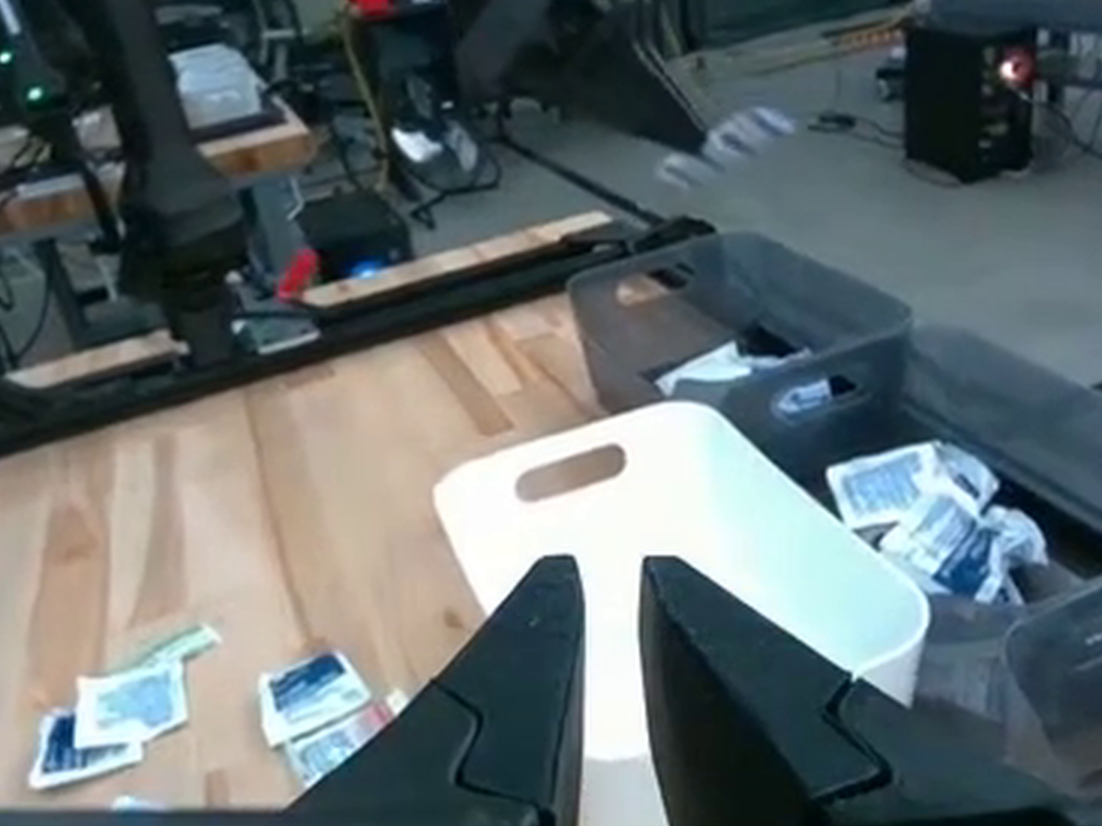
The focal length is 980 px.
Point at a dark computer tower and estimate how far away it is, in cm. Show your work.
Pixel: (968, 58)
Edges: (966, 181), (972, 25)
Span in pixels = √((972 - 966)² + (181 - 25)²) = 156 px
Actual span ≈ 47.3 cm
Depth = focal length × actual span / span in pixels = 980 × 47.3 / 156 = 297.1 cm
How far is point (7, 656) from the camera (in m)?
0.517
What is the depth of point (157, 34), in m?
0.663
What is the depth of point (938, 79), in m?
3.183
